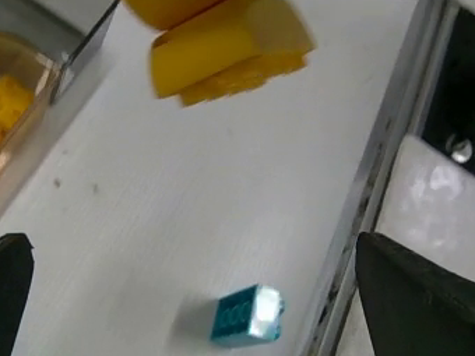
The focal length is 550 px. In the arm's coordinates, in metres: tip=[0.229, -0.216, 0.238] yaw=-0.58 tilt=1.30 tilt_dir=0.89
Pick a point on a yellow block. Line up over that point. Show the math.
Yellow block: at (161, 10)
Spot straight below the gripper: (80, 341)
Error right in the image ~ -0.015 m, ignoring height (the point only appears right of the landing spot because of the viewpoint)
Error up in the image ~ 0.061 m
Image right, in the arm's axes = (cos(yaw), sin(yaw)) = (cos(-0.58), sin(-0.58)) = (0.836, -0.548)
Image up, in the arm's axes = (-sin(yaw), cos(yaw)) = (0.548, 0.836)
Move = error right * image right + error up * image up = -0.015 * (0.836, -0.548) + 0.061 * (0.548, 0.836) = (0.021, 0.059) m
Goal = tip + move = (0.229, -0.216) + (0.021, 0.059) = (0.250, -0.157) m
Length of the move = sqrt(0.021**2 + 0.059**2) = 0.063 m
Lined up to begin with (within 0.02 m)? 0.063 >= 0.02, so no
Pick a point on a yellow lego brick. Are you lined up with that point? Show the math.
Yellow lego brick: at (6, 101)
Spot straight below the gripper: (80, 341)
Error right in the image ~ -0.065 m
Error up in the image ~ 0.145 m
Image right, in the arm's axes = (cos(yaw), sin(yaw)) = (cos(-0.58), sin(-0.58)) = (0.836, -0.548)
Image up, in the arm's axes = (-sin(yaw), cos(yaw)) = (0.548, 0.836)
Move = error right * image right + error up * image up = -0.065 * (0.836, -0.548) + 0.145 * (0.548, 0.836) = (0.025, 0.157) m
Goal = tip + move = (0.229, -0.216) + (0.025, 0.157) = (0.254, -0.059) m
Length of the move = sqrt(0.025**2 + 0.157**2) = 0.159 m
Lined up (within 0.02 m)? 0.159 >= 0.02, so no
